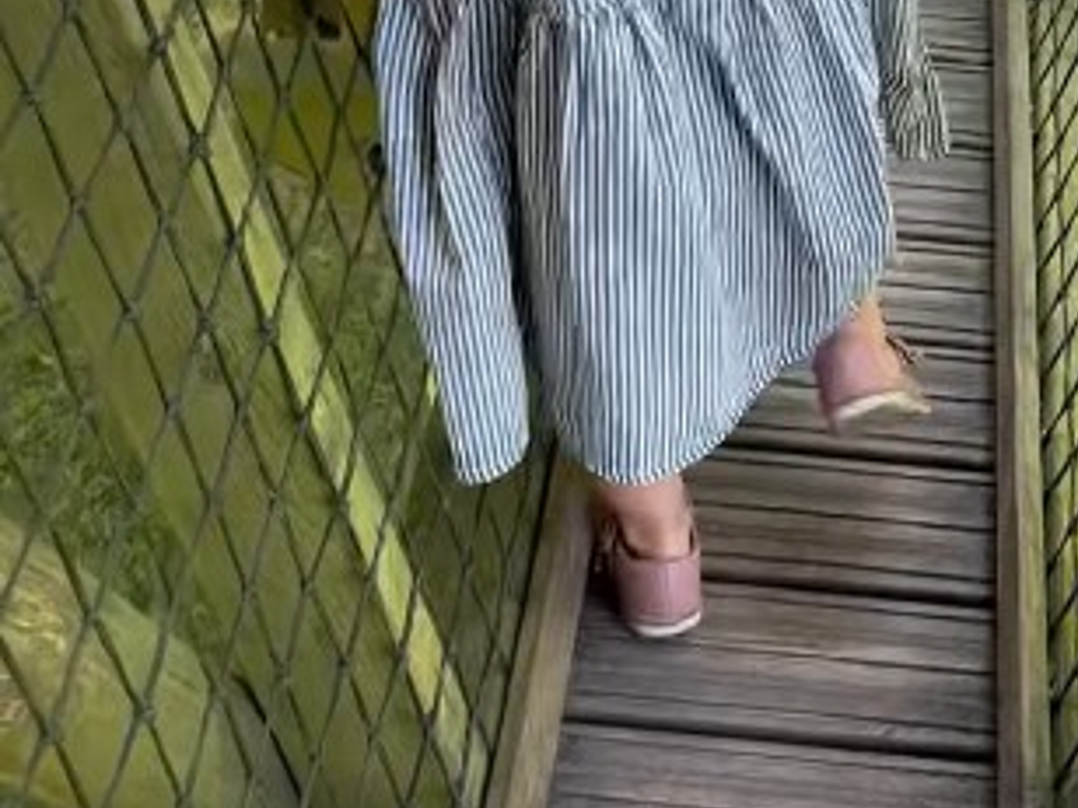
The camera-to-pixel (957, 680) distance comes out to 7.2 ft.
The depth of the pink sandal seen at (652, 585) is 7.2 ft.
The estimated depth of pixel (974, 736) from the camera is 7.1 ft.
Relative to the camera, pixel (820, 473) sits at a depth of 7.6 ft.
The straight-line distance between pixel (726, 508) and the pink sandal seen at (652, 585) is 0.4 ft.
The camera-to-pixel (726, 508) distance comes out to 7.5 ft.
